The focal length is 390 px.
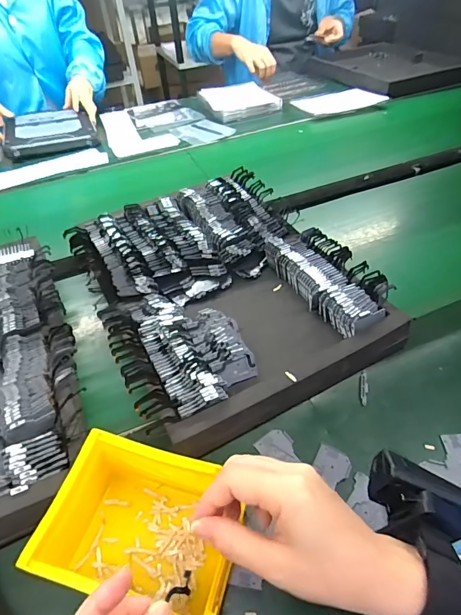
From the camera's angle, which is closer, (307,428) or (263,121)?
(307,428)

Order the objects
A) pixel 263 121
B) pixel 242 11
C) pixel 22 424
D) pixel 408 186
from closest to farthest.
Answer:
pixel 22 424 → pixel 408 186 → pixel 263 121 → pixel 242 11

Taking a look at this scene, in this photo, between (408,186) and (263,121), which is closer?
(408,186)

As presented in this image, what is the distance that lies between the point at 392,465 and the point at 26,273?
49.1cm

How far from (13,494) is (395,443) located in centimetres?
34.2

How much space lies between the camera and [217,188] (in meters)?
0.628

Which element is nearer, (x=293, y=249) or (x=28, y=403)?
(x=28, y=403)

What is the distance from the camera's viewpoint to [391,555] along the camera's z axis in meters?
0.227

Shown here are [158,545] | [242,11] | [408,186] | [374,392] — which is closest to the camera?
[158,545]

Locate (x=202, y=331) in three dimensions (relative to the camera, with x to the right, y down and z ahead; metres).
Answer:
(-0.032, 0.027, 0.440)

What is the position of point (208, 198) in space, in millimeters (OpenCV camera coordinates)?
(-35, -171, 614)

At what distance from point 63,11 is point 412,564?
4.376ft

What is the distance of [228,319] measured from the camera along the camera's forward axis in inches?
17.74

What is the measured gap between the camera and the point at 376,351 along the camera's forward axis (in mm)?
417

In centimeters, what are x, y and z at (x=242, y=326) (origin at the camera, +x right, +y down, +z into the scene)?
(1.5, 2.3, 47.6)

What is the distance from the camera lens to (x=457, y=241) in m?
0.541

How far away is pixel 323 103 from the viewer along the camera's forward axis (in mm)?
943

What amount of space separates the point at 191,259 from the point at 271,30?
1.084 m

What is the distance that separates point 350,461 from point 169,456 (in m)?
0.174

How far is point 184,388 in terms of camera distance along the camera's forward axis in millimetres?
379

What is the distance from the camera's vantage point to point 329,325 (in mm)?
456

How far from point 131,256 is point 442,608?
47.1cm

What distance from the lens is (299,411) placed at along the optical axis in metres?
0.408
